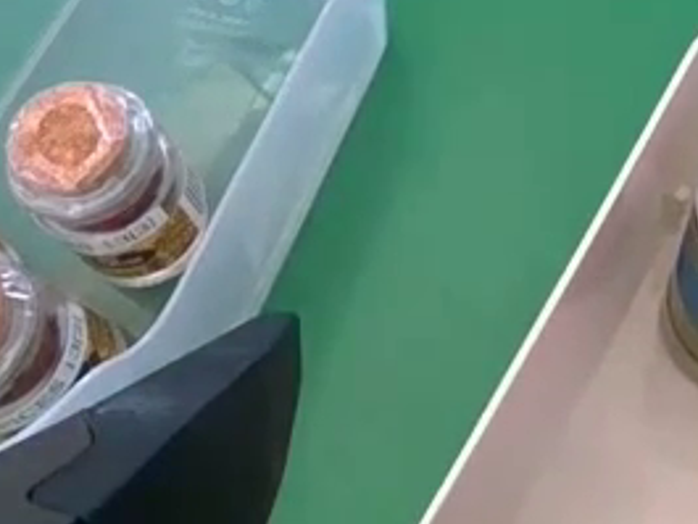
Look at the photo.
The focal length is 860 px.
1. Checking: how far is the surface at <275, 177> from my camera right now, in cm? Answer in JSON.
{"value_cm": 22.9}
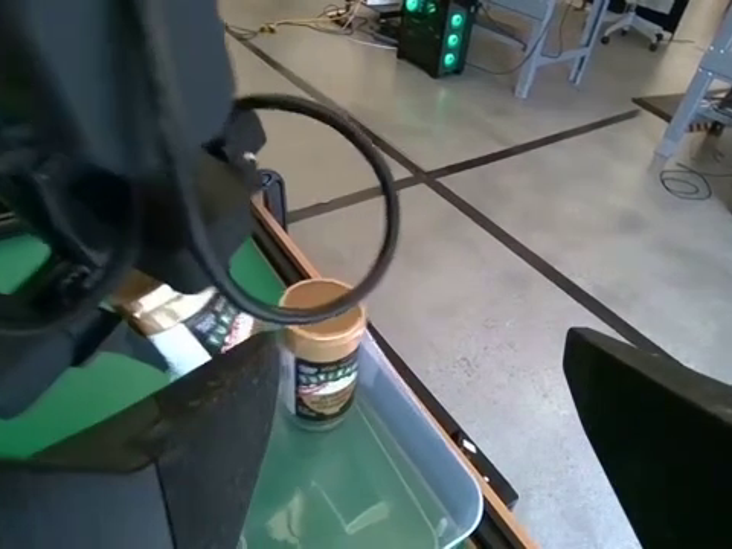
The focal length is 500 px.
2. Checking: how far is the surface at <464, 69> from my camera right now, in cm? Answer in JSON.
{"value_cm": 328.1}
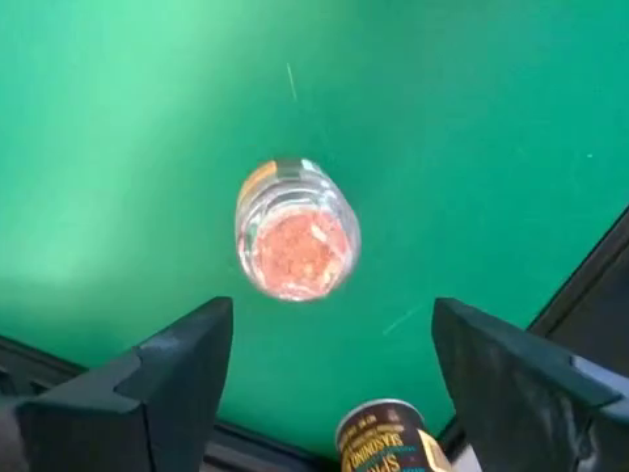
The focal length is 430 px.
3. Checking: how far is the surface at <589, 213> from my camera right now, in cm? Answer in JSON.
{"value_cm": 20.3}
